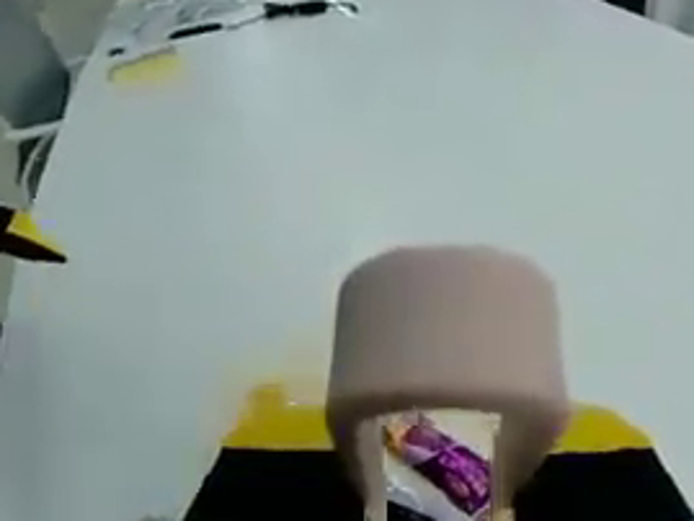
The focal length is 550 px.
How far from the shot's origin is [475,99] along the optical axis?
0.722m

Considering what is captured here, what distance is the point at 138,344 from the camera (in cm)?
42.7

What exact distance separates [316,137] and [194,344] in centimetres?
33.6

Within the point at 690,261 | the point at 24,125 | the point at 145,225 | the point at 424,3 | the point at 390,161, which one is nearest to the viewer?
the point at 690,261

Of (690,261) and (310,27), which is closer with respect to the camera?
(690,261)

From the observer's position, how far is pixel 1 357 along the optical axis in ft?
1.366

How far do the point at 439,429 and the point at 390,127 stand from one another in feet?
1.443

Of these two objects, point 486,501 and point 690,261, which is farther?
point 690,261

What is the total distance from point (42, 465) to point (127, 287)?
19.1 cm

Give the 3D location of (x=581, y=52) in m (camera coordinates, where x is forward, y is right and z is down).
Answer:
(0.843, 0.407, -0.359)

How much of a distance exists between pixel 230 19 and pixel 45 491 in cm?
104.9

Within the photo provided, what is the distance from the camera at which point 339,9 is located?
3.739 feet

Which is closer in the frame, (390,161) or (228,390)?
(228,390)

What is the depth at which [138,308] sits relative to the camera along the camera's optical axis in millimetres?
458

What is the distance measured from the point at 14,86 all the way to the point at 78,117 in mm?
736

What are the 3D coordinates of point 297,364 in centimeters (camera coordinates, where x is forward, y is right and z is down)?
(40.3, -3.8, 7.8)

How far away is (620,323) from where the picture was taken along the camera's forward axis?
1.283 feet

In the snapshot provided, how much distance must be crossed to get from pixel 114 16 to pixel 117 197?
0.971 m

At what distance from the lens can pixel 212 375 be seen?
400 mm

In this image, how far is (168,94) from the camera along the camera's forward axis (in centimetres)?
82.3

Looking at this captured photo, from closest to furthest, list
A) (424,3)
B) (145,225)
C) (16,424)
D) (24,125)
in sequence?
(16,424), (145,225), (424,3), (24,125)

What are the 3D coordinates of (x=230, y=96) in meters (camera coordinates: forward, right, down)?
(0.787, -0.180, -0.239)

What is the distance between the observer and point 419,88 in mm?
759
